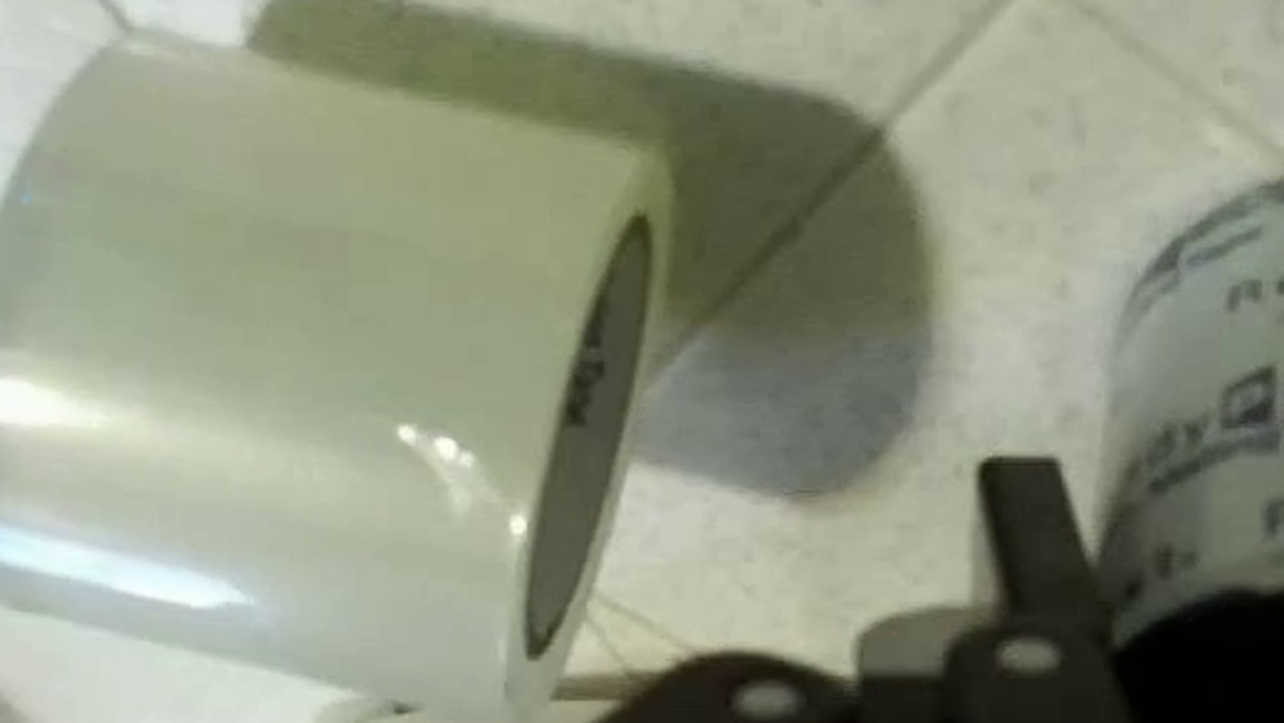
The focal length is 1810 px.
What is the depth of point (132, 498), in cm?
15.4
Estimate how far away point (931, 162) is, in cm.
18.1
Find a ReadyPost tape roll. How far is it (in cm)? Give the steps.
Pixel: (317, 293)
Edges: (232, 658), (368, 87)
Span in pixels = √((368 - 232)² + (658 - 87)²) = 587 px
Physical span ≈ 5.3 cm
Distance = focal length × physical span / span in pixels = 1810 × 5.3 / 587 = 16.3 cm
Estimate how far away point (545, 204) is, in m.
0.159
